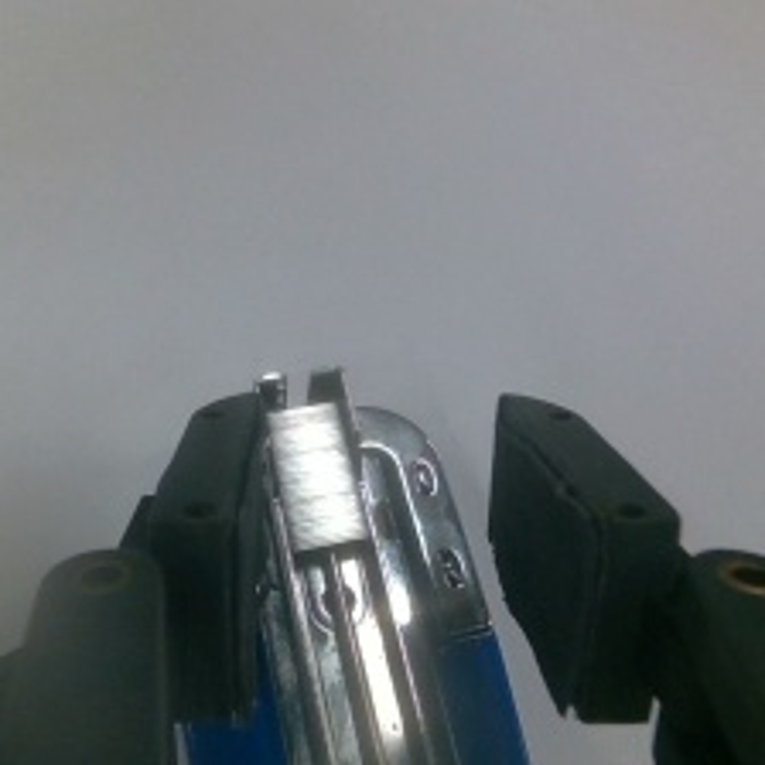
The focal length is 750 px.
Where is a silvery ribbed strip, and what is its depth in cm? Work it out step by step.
Pixel: (322, 507)
Edge pixels: (278, 485), (355, 469)
Span in pixels = sqrt((355 - 278)^2 + (485 - 469)^2) = 79 px
True span: about 1.1 cm
Distance = focal length * true span / span in pixels = 750 * 1.1 / 79 = 10.4 cm
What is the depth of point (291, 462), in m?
0.098
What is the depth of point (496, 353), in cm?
17.0
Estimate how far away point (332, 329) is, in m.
0.171
